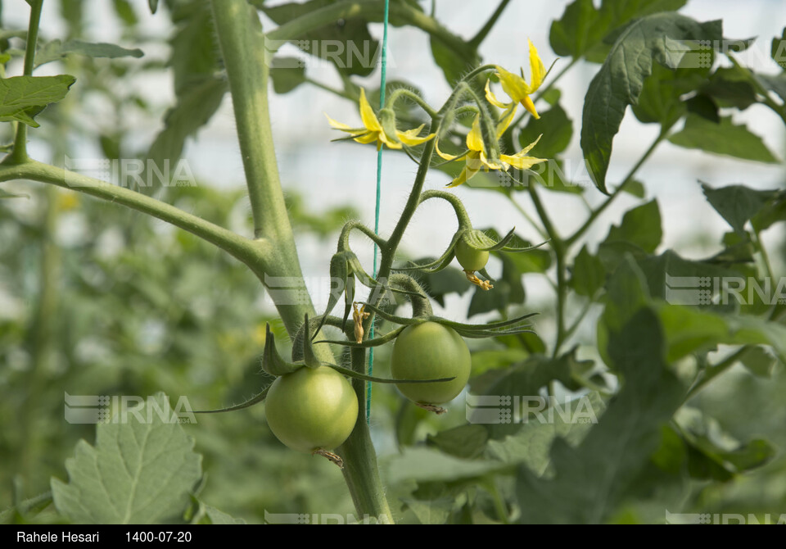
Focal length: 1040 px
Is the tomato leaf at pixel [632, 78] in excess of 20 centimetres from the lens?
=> yes
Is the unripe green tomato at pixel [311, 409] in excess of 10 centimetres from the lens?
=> yes
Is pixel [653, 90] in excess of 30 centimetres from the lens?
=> yes
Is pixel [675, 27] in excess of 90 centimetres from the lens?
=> no
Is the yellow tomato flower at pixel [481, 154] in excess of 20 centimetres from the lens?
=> yes
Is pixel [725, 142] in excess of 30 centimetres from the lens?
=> yes
